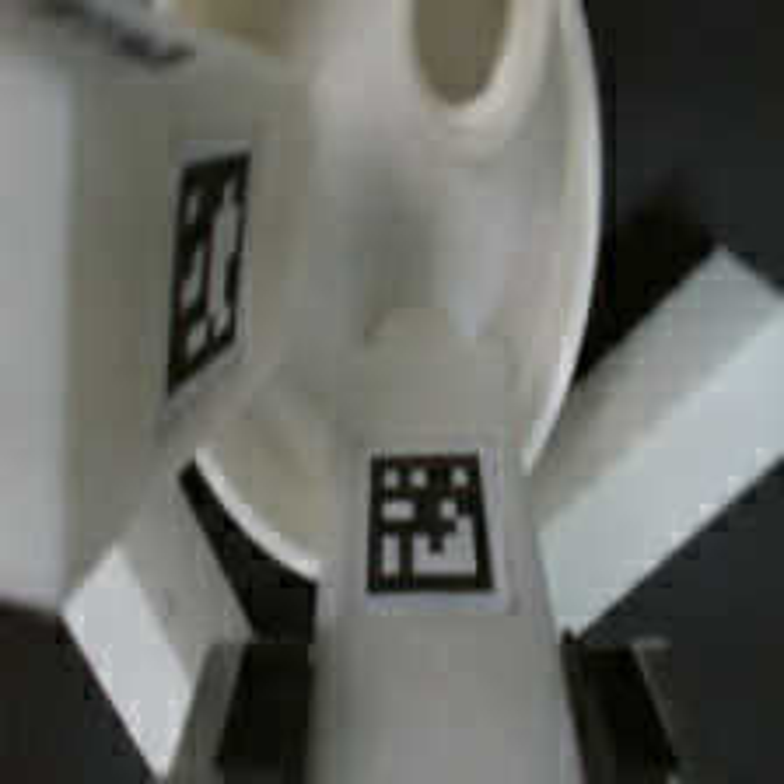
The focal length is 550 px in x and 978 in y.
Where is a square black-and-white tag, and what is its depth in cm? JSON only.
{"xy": [432, 540], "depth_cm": 8.1}
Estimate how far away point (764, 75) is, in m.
0.139
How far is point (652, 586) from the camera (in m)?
0.170
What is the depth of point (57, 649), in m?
0.178
